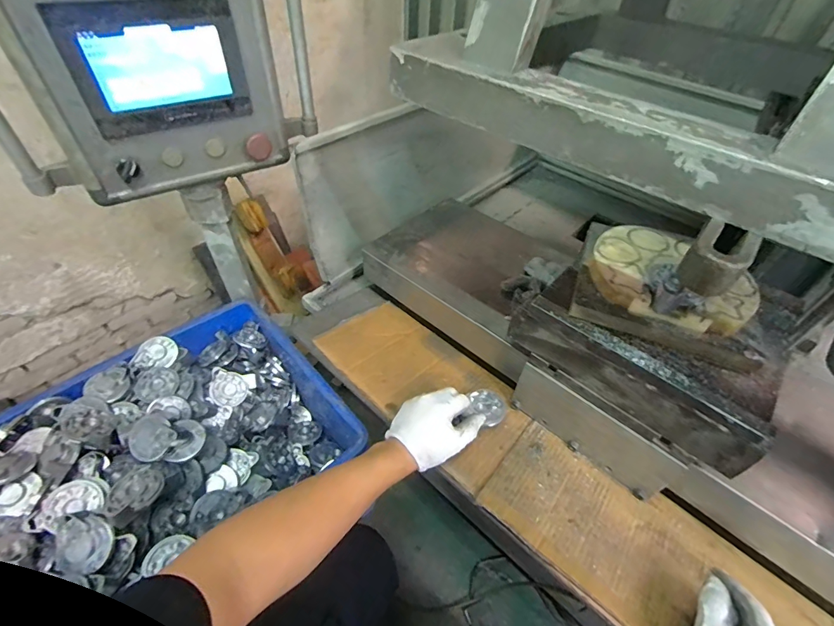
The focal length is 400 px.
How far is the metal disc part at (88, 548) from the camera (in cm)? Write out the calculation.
Endpoints: (85, 514), (85, 575)
Real size ~ 7.4 cm
Apparent size = 575 - 514 = 61 px
Depth = focal length * real size / apparent size = 400 * 7.4 / 61 = 48.5 cm
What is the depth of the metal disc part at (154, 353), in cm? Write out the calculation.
Endpoints: (130, 360), (178, 355)
Real size ~ 8.6 cm
Apparent size = sqrt((178 - 130)**2 + (360 - 355)**2) = 48 px
Depth = focal length * real size / apparent size = 400 * 8.6 / 48 = 71.7 cm
